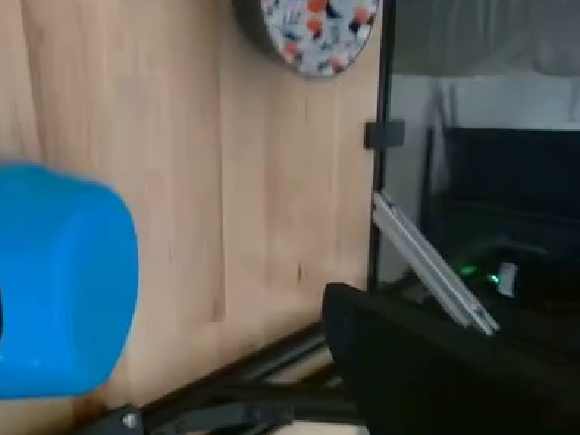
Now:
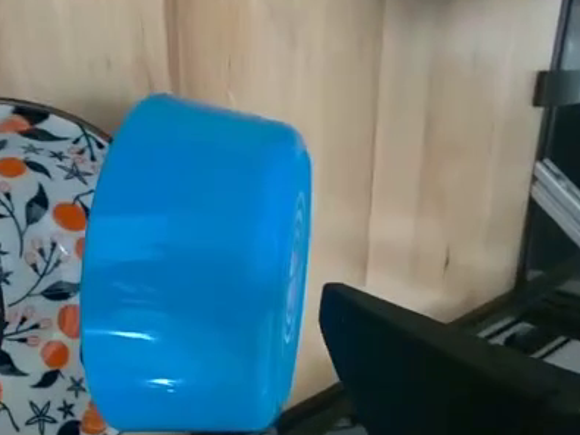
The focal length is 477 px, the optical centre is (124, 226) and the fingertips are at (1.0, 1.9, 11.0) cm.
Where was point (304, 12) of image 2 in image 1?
[151, 92]
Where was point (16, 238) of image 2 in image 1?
out of view
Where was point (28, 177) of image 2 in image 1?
out of view
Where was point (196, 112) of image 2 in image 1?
[32, 175]
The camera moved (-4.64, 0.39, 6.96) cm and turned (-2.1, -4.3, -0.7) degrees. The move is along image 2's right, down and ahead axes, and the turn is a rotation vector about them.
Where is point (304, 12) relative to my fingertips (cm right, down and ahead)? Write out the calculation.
In image 1: (151, 92)
Lens distortion: small
Corrected for the turn = (151, 92) rotated by (2.1, 4.3, 0.7) degrees = (189, 72)
Disparity in x = 189 - 304 = -115 px
Pixels from centre = 189 - 124 = 65 px
Depth = (focal length * move right - pixels from centre * move ahead) / disparity = (477 * (-4.64) - 65 * 6.96) / (-115) = (-2213.28 - 452.4) / (-115) = -2665.68 / (-115) = 23.2 cm
Right of the camera: about 8.8 cm
Down from the camera: about -10.5 cm
From the fingertips = (right, down, depth) - fingertips = (8.8, -10.5, 23.2) - (1.0, 1.9, 11.0) = (7.8, -12.4, 12.2) cm
Between the fingers? no
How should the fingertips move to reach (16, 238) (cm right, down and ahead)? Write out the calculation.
In image 1: out of view, so can't triangulate
Depth: about 17.2 cm
Right of the camera = (x - centre x) * depth / focal length = (16 - 124) * 17.2 / 477 = -3.9 cm
Down from the camera = (y - centre y) * depth / focal length = (238 - 226) * 17.2 / 477 = 0.4 cm
From the fingertips = (right, down, depth) - fingertips = (-3.9, 0.4, 17.2) - (1.0, 1.9, 11.0) = (-4.9, -1.5, 6.2) cm
Between the fingers? no
